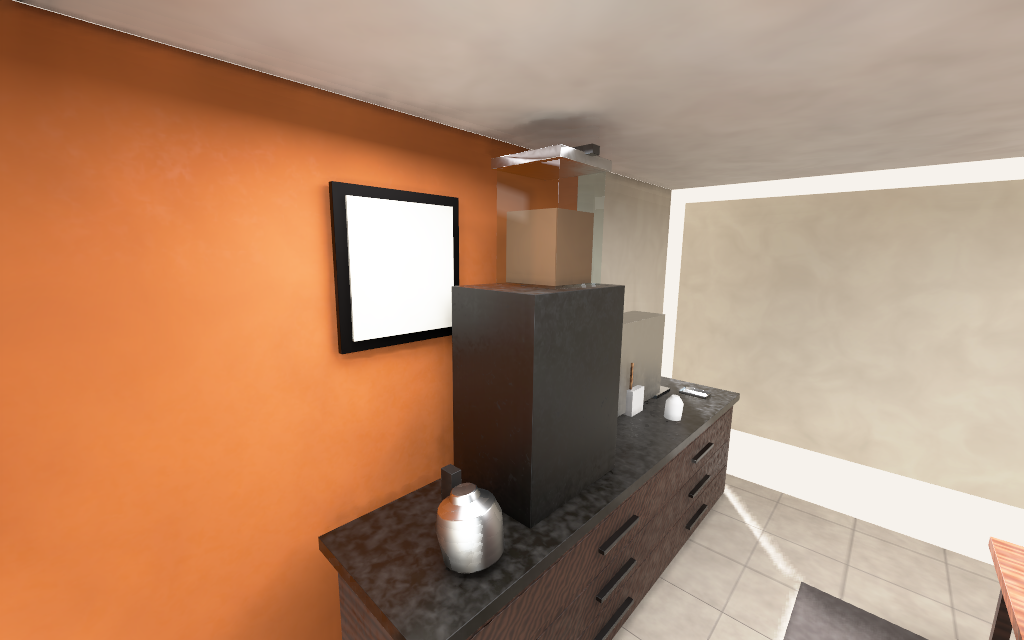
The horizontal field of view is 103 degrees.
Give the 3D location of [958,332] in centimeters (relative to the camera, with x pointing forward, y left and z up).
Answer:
(359.5, -390.9, -10.9)

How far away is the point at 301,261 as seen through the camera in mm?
1620

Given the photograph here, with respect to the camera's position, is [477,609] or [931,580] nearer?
[477,609]

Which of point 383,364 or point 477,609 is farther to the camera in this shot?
point 383,364

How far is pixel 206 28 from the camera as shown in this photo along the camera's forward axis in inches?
45.96

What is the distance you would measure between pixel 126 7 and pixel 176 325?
0.888 metres

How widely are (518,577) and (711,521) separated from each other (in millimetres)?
2425

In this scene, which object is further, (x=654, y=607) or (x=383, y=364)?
(x=654, y=607)

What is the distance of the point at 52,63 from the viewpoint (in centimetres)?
110.2

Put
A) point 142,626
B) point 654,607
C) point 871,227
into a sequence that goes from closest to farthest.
point 142,626 < point 654,607 < point 871,227

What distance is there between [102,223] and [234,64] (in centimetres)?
66.4

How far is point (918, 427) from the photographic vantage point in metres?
3.837

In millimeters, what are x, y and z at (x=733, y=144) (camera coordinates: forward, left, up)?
(2332, -1258, 997)

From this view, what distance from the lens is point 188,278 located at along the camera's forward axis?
53.88 inches

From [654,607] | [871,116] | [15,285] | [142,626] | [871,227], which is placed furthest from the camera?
[871,227]

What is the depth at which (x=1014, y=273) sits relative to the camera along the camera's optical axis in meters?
3.344

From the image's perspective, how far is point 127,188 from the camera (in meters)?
1.237

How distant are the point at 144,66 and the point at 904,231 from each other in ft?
17.483

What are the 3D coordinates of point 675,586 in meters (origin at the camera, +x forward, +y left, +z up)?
(2.607, -1.038, -1.692)

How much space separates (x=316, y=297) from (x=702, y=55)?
64.12 inches

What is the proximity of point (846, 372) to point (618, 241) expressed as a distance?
9.433 ft

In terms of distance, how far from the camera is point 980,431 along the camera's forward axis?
3.570m

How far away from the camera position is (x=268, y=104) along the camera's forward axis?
4.839 feet
